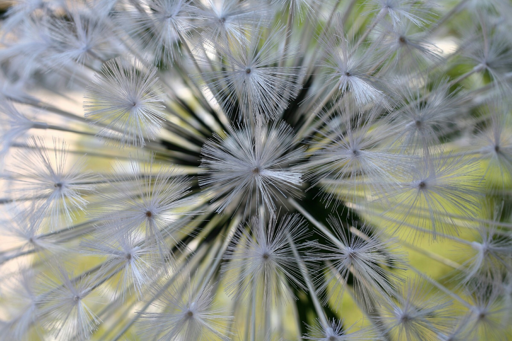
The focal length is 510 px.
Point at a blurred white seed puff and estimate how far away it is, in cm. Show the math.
Pixel: (253, 75)
Endpoints: (219, 101), (295, 48)
Span in the image = sqrt((295 - 219)^2 + (101 - 48)^2) = 93 px
Physical span ≈ 2.1 cm
Distance from the camera = focal length * physical span / span in the image = 510 * 2.1 / 93 = 11.5 cm
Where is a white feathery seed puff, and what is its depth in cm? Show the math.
Pixel: (251, 167)
Endpoints: (200, 184), (302, 150)
Span in the image = sqrt((302 - 200)^2 + (184 - 150)^2) = 108 px
Physical span ≈ 2.3 cm
Distance from the camera = focal length * physical span / span in the image = 510 * 2.3 / 108 = 10.9 cm
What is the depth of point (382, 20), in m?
0.12
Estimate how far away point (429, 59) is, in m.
0.12
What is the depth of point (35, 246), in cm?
12.6
